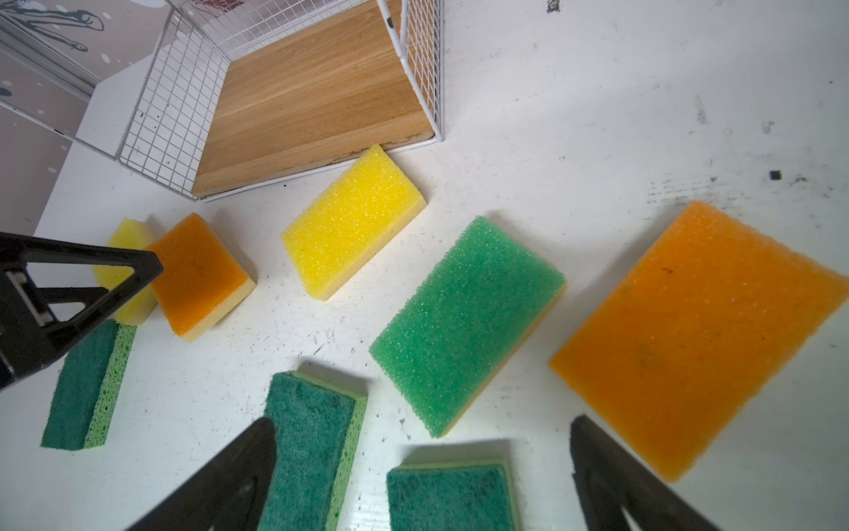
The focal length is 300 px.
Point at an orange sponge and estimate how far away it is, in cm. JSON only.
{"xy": [720, 303], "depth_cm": 14.3}
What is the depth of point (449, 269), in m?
0.198
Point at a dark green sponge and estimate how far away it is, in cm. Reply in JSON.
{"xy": [458, 496], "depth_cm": 15.9}
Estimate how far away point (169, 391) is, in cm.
28.4
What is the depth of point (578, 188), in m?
0.203
